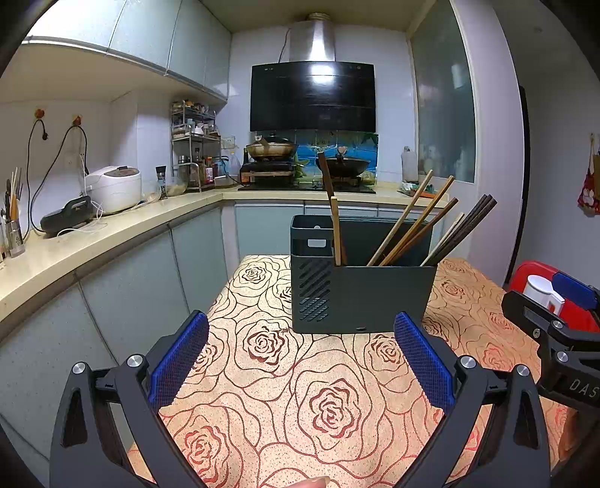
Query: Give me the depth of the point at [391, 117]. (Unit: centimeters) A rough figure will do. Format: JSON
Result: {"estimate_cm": 137}
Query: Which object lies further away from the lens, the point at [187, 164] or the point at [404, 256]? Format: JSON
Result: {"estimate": "point at [187, 164]"}
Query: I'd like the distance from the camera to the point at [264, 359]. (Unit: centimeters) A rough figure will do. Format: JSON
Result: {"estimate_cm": 28}
